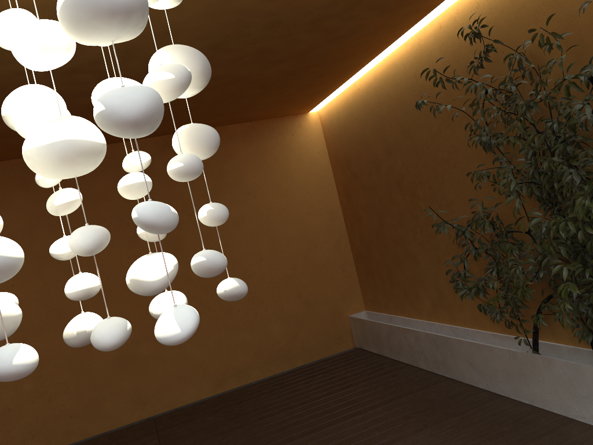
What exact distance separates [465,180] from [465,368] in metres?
1.58

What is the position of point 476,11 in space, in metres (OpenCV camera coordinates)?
(1.29, -1.51, 3.67)

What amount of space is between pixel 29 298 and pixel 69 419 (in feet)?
4.33

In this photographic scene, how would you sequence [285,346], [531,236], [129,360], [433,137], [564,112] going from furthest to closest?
[285,346] → [129,360] → [433,137] → [531,236] → [564,112]

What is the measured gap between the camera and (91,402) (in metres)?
5.39

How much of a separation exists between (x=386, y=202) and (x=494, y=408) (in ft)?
7.72

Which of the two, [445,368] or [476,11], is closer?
[476,11]

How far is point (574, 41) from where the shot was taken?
9.91ft

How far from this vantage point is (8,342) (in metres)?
5.19

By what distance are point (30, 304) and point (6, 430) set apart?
125 cm

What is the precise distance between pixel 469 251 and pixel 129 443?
3.59m

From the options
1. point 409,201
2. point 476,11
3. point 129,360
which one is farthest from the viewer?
point 129,360

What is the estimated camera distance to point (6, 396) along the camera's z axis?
5.15 metres

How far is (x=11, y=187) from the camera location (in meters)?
5.32

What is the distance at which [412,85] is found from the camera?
4574mm

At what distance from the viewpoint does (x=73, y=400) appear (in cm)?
534

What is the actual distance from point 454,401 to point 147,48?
3446 mm

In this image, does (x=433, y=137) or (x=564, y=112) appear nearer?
(x=564, y=112)

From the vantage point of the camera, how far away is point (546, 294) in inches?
143

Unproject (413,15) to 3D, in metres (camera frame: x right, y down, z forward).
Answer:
(0.89, -1.58, 3.92)

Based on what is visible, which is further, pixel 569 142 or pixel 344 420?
pixel 344 420

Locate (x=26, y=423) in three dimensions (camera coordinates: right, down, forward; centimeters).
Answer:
(-272, 203, 518)

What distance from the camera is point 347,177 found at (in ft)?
20.2
